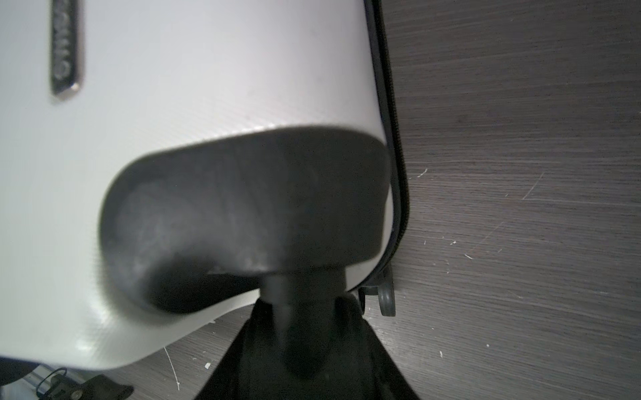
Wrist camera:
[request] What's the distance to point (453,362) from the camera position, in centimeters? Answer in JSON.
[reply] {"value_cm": 22.5}
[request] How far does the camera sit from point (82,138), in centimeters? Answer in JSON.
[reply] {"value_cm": 6.6}
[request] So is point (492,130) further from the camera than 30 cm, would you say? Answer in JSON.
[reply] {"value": false}
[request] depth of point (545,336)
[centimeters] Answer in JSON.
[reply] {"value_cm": 20.2}
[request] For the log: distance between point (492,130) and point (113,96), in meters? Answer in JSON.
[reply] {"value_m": 0.282}
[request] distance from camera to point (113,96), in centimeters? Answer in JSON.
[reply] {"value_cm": 6.4}
